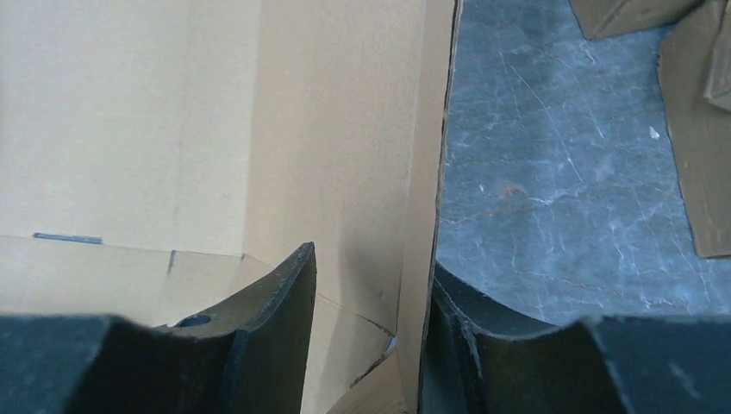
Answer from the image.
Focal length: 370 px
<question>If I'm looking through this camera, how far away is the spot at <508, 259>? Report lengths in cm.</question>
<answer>27.8cm</answer>
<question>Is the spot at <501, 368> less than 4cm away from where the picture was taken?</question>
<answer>nope</answer>
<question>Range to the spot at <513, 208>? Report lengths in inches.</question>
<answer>11.2in</answer>
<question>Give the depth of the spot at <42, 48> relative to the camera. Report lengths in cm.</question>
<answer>30.1cm</answer>
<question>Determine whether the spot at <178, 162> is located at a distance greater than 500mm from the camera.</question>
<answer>nope</answer>
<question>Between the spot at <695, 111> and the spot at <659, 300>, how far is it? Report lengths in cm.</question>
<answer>14.0cm</answer>
